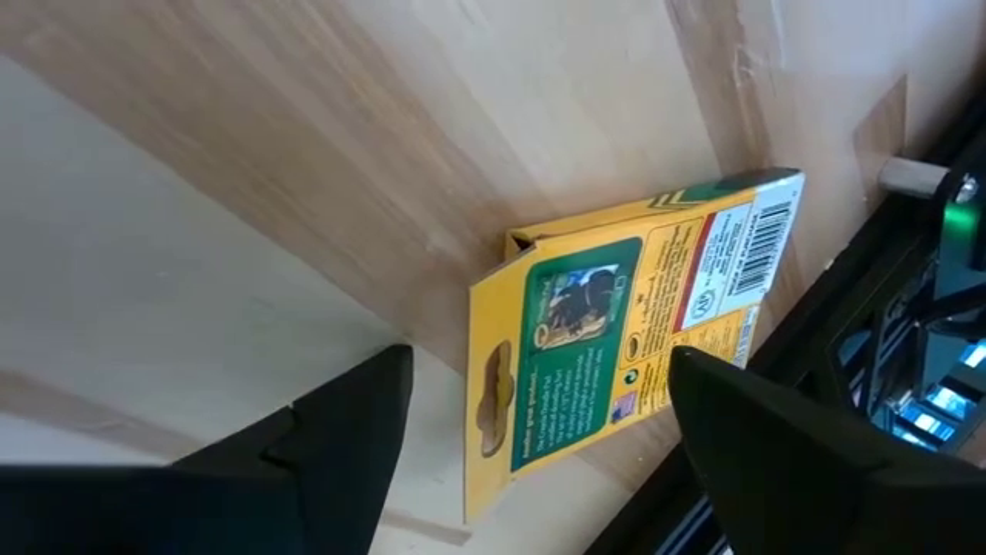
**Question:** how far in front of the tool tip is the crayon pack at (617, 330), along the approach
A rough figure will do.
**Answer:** 2 cm more.

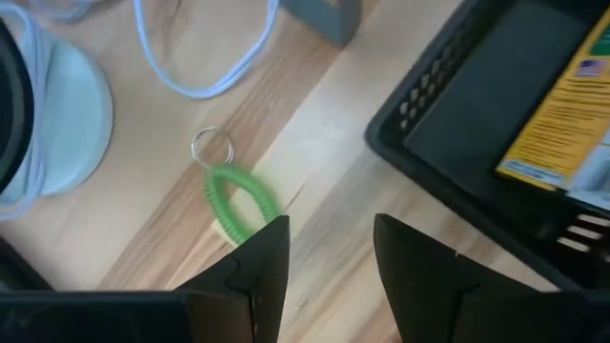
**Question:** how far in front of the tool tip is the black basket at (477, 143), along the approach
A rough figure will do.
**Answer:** 6 cm more.

